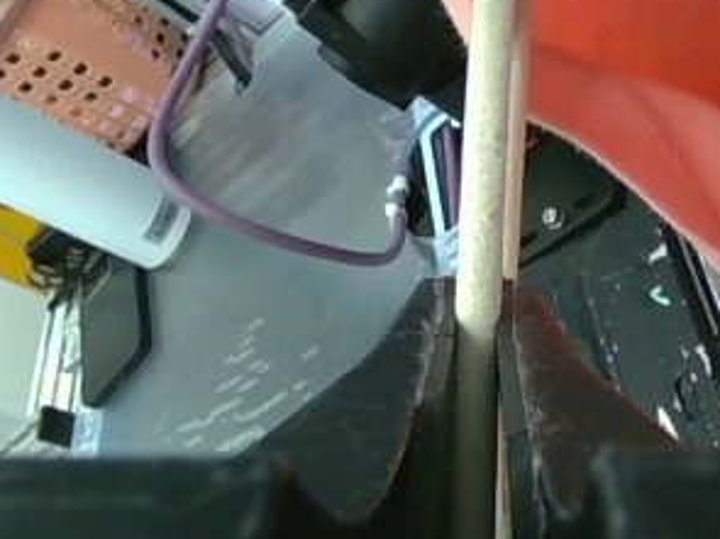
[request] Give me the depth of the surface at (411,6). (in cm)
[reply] I'd say 41.4 cm.
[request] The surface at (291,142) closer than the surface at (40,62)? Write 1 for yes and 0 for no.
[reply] 1
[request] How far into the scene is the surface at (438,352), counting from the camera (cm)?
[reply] The camera is 11.4 cm from the surface at (438,352).
